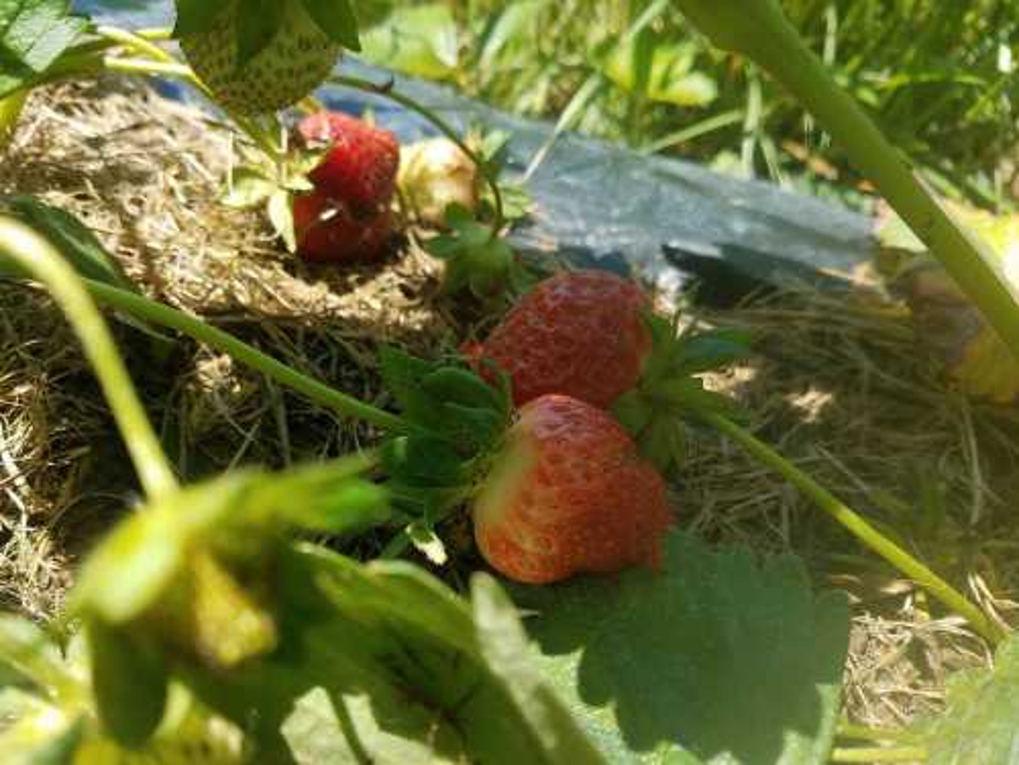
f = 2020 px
### Can you estimate how wide the red strawberry at (569, 496) actually is? (in millimetres)
33

### The green stem at (245, 353): how wide? (in millimetres)
3

### Give me the longest visible dimension of the strawberry calyx at (439, 441). (in millimetres)
35

